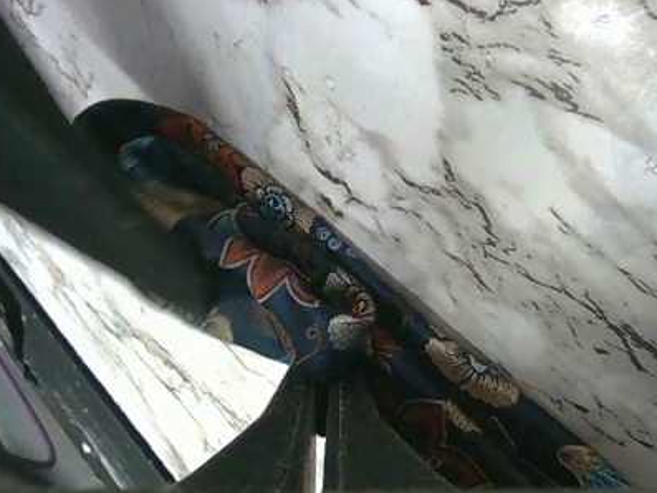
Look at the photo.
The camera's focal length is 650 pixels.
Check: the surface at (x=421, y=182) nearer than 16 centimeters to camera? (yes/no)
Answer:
yes
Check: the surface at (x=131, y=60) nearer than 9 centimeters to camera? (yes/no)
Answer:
no
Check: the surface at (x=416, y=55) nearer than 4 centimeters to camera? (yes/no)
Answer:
no
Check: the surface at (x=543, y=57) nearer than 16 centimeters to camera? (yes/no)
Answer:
yes
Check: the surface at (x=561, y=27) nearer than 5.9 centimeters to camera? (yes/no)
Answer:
no
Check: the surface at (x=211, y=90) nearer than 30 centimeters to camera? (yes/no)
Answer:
yes
